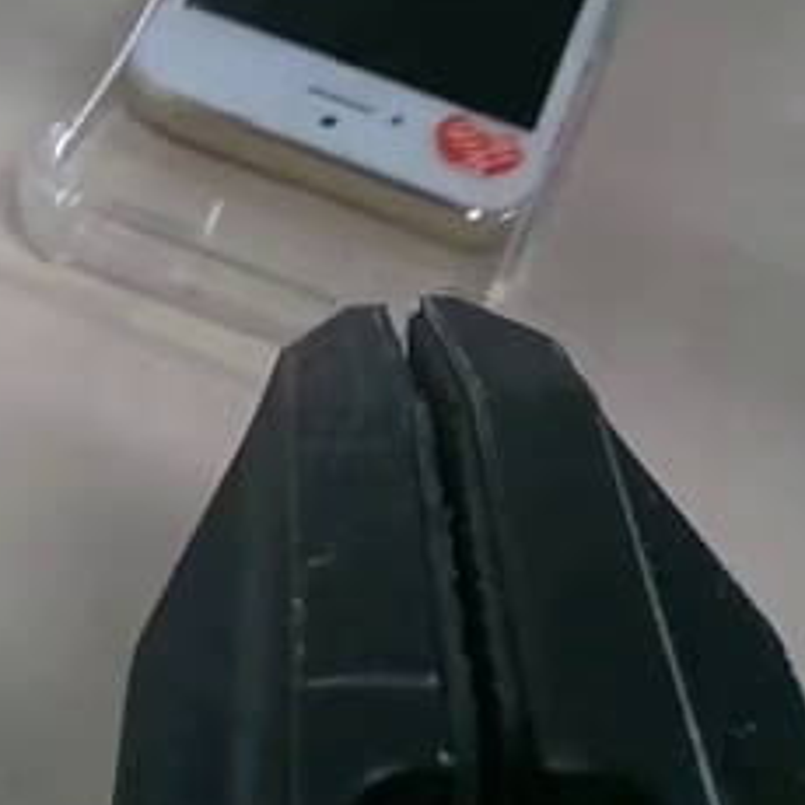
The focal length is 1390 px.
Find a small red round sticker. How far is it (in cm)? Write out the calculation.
Pixel: (477, 148)
Edge pixels: (435, 132), (520, 164)
Size in pixels = √((520 - 435)² + (164 - 132)²) = 91 px
Real size ≈ 1.1 cm
Depth = focal length × real size / size in pixels = 1390 × 1.1 / 91 = 16.8 cm
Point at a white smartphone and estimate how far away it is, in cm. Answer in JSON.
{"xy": [386, 26], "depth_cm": 18.7}
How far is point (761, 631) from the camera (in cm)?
6.5
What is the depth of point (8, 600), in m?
0.126
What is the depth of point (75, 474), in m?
0.137
